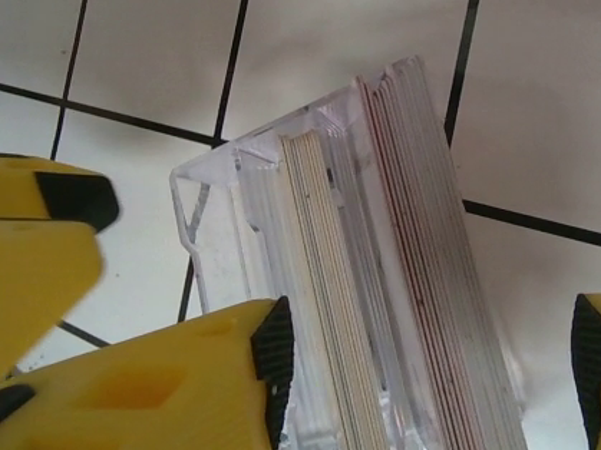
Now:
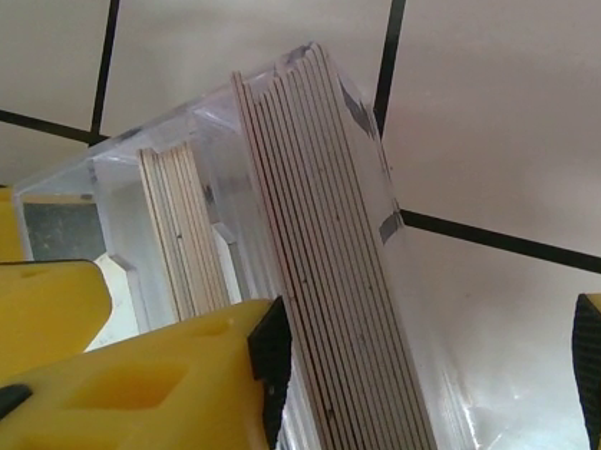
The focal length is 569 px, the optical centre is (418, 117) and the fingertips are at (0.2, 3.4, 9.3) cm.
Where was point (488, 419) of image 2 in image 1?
[532, 375]
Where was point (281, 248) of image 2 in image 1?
[394, 212]
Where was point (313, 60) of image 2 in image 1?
[413, 68]
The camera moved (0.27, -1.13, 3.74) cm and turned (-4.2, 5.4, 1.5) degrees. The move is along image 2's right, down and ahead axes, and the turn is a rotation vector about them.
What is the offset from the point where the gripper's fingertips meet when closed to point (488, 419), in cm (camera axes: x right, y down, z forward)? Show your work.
Match in image 1: (532, 375)
Lens distortion: small
Without the rotation = (532, 375) rotated by (4.2, -5.4, -1.5) degrees = (480, 321)
Disparity in y = 321 − 419 = -98 px
Pixels from centre = 321 − 117 = 204 px
Depth = (focal length × move down − pixels from centre × move ahead) / disparity = (569 × (-1.13) − 204 × 3.74) / (-98) = (-642.97 − 762.96) / (-98) = -1405.93 / (-98) = 14.3 cm
Right of the camera = (x − centre x) × depth / focal length = (488 − 418) × 14.3 / 569 = 1.8 cm
Down from the camera = (y − centre y) × depth / focal length = (419 − 117) × 14.3 / 569 = 7.6 cm
Offset = (right, down, depth) − fingertips = (1.8, 7.6, 14.3) − (0.2, 3.4, 9.3) = (1.6, 4.2, 5.0) cm
Between the fingers? no
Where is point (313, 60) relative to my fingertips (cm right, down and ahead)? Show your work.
Match in image 1: (413, 68)
Lens distortion: small
Without the rotation = (413, 68) rotated by (4.2, -5.4, -1.5) degrees = (357, 26)
Disparity in x = 357 − 313 = 44 px
Pixels from centre = 357 − 418 = -61 px
Depth = (focal length × move right − pixels from centre × move ahead) / disparity = (569 × 0.27 − (-61) × 3.74) / 44 = (153.63 − (-228.14)) / 44 = 381.77 / 44 = 8.7 cm
Right of the camera = (x − centre x) × depth / focal length = (313 − 418) × 8.7 / 569 = -1.6 cm
Down from the camera = (y − centre y) × depth / focal length = (60 − 117) × 8.7 / 569 = -0.9 cm
Offset = (right, down, depth) − fingertips = (-1.6, -0.9, 8.7) − (0.2, 3.4, 9.3) = (-1.8, -4.3, -0.6) cm
Between the fingers? no
